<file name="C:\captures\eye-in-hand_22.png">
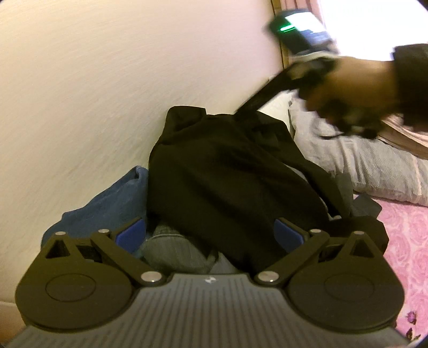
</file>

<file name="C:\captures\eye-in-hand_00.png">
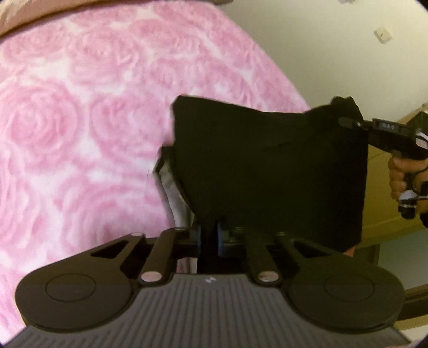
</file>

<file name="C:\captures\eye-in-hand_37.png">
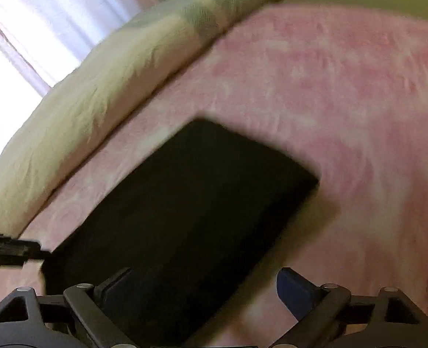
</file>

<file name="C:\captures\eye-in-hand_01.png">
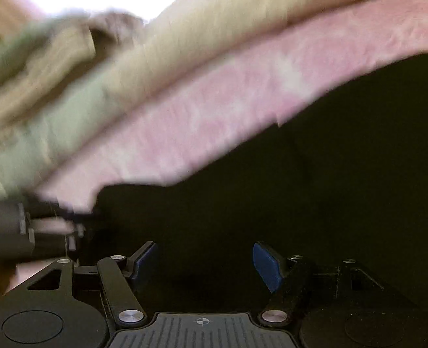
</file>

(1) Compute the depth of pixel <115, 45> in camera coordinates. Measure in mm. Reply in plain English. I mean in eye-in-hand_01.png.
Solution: Pixel <115, 45> appears at a camera distance of 567 millimeters.
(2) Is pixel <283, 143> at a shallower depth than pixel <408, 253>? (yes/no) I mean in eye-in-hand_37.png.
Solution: no
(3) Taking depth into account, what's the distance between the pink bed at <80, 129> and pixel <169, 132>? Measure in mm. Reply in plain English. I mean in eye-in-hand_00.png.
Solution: The real-world distance between the pink bed at <80, 129> and pixel <169, 132> is approximately 102 millimeters.
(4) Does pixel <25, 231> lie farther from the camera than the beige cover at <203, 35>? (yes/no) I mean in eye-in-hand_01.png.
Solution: no
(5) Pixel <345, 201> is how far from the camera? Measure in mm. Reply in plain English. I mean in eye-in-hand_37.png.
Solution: The distance from the camera to pixel <345, 201> is 240 millimeters.
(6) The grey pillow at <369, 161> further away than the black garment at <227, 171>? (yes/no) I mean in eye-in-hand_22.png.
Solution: yes
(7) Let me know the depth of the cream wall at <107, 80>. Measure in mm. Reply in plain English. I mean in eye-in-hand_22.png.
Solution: The camera sees the cream wall at <107, 80> at a depth of 350 millimeters.
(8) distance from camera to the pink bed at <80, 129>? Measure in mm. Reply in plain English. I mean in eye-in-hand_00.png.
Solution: The distance between the lens and the pink bed at <80, 129> is 173 millimeters.
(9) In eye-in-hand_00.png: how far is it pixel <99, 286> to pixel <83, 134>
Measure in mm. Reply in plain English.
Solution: The distance from pixel <99, 286> to pixel <83, 134> is 174 millimeters.
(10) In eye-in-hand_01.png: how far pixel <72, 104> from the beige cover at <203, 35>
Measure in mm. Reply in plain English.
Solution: Pixel <72, 104> and the beige cover at <203, 35> are 361 millimeters apart.
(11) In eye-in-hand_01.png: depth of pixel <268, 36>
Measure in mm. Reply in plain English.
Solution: Pixel <268, 36> appears at a camera distance of 381 millimeters.
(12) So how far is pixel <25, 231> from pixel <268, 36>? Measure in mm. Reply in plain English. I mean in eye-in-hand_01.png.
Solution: The actual distance between pixel <25, 231> and pixel <268, 36> is close to 460 millimeters.
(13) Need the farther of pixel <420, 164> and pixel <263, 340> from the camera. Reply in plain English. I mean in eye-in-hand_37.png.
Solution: Between pixel <420, 164> and pixel <263, 340>, the greater distance from the camera belongs to pixel <420, 164>.
